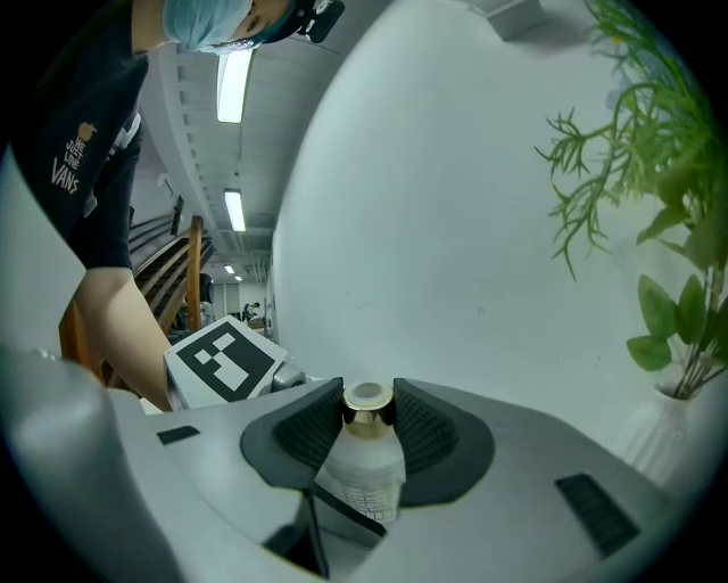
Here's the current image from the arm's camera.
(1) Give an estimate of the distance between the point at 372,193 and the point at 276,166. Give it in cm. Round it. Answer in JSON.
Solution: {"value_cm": 254}
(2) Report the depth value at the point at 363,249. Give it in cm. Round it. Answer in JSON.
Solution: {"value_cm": 40}
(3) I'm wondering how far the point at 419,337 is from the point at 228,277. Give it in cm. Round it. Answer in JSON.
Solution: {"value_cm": 666}
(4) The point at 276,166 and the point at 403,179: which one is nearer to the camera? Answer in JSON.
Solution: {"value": "point at 403,179"}
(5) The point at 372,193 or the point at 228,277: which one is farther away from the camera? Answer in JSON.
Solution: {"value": "point at 228,277"}
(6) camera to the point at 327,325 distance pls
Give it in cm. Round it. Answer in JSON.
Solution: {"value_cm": 63}
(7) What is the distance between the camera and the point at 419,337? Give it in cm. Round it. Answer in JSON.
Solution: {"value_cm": 26}
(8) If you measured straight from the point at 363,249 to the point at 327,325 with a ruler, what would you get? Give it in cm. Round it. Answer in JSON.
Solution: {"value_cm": 35}
